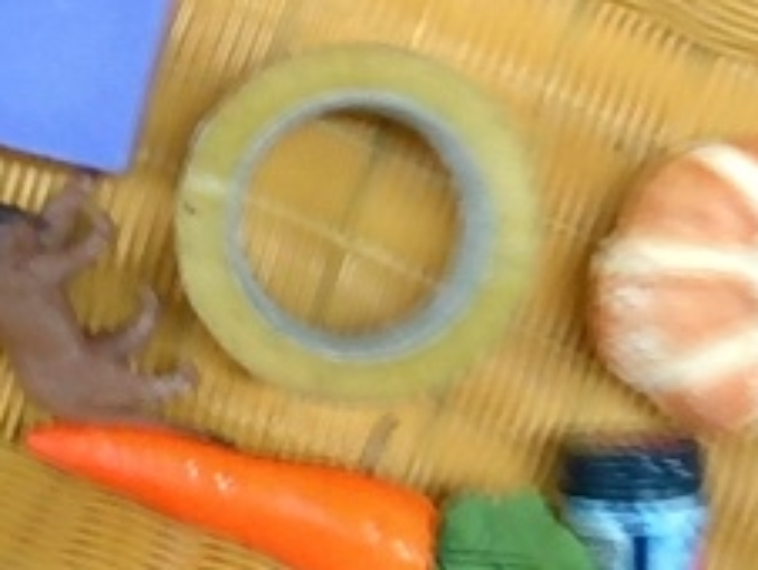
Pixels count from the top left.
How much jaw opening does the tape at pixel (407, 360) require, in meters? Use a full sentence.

The tape at pixel (407, 360) is approximately 0.112 m in width.

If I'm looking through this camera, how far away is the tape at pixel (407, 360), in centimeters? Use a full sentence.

The tape at pixel (407, 360) lies at roughly 41.6 cm from the camera.

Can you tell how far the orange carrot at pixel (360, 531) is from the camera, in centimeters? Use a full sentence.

The depth of the orange carrot at pixel (360, 531) is 42.6 cm.

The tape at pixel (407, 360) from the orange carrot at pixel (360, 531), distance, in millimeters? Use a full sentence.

The direct distance between the tape at pixel (407, 360) and the orange carrot at pixel (360, 531) works out to 58 mm.

